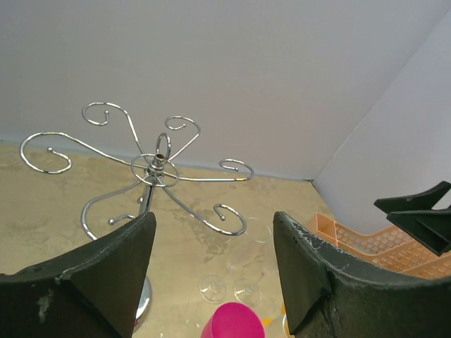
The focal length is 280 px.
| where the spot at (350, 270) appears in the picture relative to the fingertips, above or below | Below. |
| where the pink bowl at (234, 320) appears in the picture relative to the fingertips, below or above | Below. |
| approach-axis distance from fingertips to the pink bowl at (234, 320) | 3.1 cm. |
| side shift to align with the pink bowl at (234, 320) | Right by 1.6 cm. |
